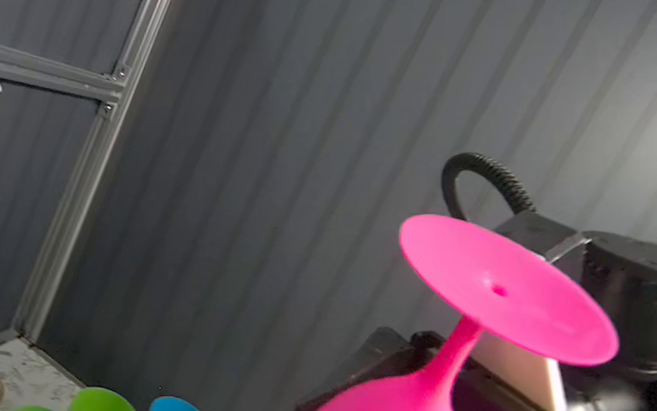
**depth from camera for pixel (430, 187)
Report lengths in centimetres.**
It's 79.7 centimeters away.

**How far into the scene is pixel (245, 79), counting from the camera? Report lengths in centimetres.**
Roughly 81.8 centimeters.

**I need the actual distance from pixel (608, 99) to pixel (245, 79), not the on-screen one. Report lengths in centimetres.**
Looks like 47.6 centimeters.

**Check whether the distance from the camera to pixel (224, 369) exceeds 60 centimeters. Yes or no?**
Yes

**How far does the camera sit from pixel (117, 331)? Report lengths in centimetres.**
Around 87.9 centimeters.

**depth of pixel (553, 145)
Report lengths in centimetres.**
Roughly 77.6 centimeters.

